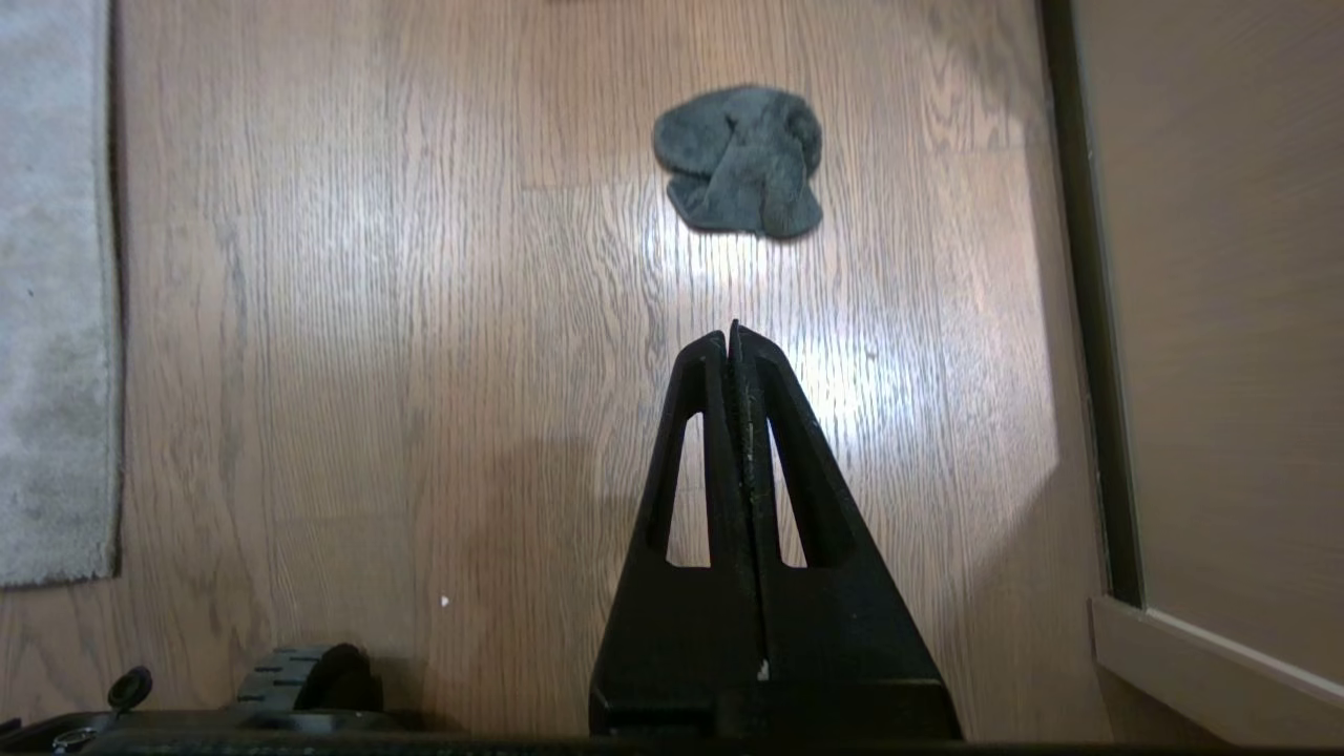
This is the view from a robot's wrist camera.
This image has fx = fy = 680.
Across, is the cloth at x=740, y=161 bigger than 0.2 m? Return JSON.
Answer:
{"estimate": false}
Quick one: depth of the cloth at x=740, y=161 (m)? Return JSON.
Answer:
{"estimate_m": 0.573}
